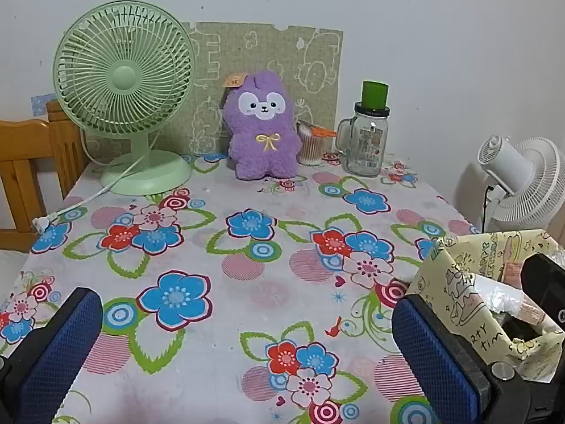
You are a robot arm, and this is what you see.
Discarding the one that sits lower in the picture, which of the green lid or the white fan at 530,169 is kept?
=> the green lid
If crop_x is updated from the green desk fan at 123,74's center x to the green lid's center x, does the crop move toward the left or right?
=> right
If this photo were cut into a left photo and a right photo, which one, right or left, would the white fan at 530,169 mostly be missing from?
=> left
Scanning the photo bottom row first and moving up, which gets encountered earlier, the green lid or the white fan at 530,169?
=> the white fan
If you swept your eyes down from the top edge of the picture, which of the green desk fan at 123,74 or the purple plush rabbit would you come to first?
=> the green desk fan
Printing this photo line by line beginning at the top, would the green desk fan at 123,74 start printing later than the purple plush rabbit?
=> no
